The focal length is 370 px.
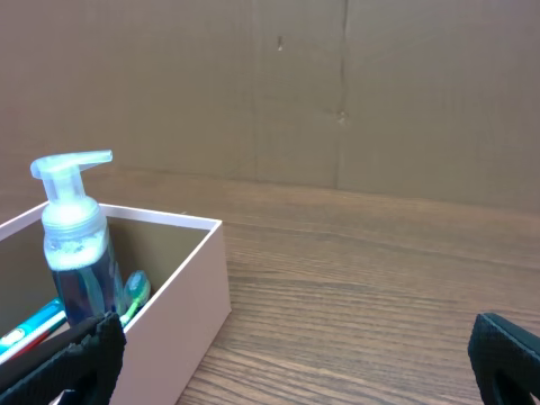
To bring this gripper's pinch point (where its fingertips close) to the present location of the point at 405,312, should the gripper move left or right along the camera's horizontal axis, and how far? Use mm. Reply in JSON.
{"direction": "right", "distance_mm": 133}

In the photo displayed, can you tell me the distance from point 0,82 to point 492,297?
93.9cm

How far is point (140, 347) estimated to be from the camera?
0.745 feet

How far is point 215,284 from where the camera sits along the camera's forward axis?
326 millimetres

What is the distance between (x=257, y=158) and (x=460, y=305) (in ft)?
1.35

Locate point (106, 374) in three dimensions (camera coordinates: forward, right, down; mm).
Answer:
(91, -40, 42)

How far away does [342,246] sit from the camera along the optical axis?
1.560 ft

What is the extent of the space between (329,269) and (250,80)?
0.34 metres

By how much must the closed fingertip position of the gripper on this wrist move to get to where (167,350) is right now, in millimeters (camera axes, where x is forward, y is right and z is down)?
(165, -77, 69)

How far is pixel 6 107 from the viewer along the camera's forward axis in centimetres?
78.8

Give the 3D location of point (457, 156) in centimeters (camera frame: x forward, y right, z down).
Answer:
(55.3, 29.4, -7.1)

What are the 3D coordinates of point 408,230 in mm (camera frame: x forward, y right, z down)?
(510, 199, 39)

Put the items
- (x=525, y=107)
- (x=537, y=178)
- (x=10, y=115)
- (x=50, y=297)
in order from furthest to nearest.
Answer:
1. (x=10, y=115)
2. (x=537, y=178)
3. (x=525, y=107)
4. (x=50, y=297)

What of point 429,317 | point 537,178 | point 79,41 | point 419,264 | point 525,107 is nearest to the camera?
point 429,317

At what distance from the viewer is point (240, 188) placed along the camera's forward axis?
656mm

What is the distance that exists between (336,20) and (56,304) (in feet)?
1.65

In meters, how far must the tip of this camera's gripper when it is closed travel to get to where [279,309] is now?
0.29

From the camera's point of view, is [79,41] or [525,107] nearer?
[525,107]

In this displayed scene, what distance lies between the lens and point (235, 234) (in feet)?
1.68

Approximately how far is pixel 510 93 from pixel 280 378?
487mm

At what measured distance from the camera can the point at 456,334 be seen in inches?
13.11

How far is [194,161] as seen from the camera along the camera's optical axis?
704 mm

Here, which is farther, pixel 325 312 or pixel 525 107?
pixel 525 107

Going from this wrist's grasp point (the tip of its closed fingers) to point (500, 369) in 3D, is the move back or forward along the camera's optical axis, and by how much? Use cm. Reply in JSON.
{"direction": "back", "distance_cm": 1.7}

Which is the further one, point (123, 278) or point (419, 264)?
point (419, 264)

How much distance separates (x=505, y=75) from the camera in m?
0.49

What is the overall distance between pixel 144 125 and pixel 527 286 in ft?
2.15
